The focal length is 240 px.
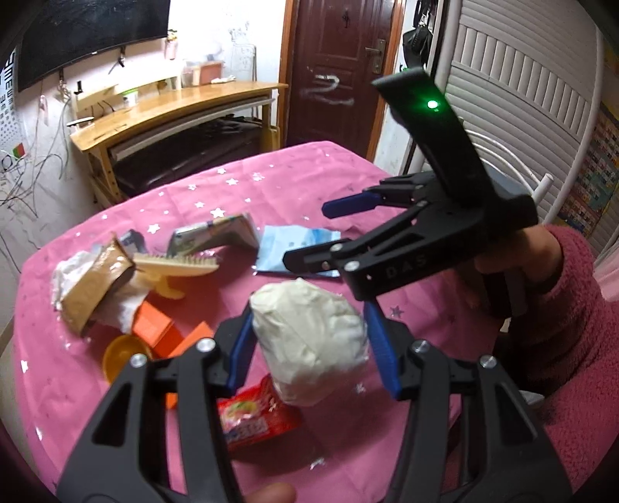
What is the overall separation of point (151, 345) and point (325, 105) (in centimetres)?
193.4

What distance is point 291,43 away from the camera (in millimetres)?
1381

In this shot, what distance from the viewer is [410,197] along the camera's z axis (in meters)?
0.179

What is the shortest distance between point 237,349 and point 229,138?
1270mm

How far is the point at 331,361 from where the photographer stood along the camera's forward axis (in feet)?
0.275

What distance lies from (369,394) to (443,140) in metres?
0.154

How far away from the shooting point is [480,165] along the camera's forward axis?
0.093 meters

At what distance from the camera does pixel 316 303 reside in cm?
9.7

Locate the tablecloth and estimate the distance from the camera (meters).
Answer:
[271, 182], 0.301 meters

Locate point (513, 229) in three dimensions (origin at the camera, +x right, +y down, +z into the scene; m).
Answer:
(0.110, -0.008, 0.097)

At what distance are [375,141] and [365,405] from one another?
68.41 inches

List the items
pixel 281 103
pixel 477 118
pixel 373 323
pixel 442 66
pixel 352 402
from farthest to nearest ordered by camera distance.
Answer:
pixel 281 103 > pixel 477 118 > pixel 442 66 > pixel 352 402 > pixel 373 323

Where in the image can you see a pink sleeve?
(572,310)

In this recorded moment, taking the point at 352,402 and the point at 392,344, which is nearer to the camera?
the point at 392,344

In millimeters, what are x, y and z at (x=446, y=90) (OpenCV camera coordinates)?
(530, -610, 691)

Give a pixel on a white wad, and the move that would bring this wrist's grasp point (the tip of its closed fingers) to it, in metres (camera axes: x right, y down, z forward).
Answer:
(310, 340), offset (-0.001, 0.002, -0.045)

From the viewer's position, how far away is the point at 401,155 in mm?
1543

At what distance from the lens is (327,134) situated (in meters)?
1.795

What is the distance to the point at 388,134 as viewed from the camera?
1.503 metres

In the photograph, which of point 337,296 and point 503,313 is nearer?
point 337,296
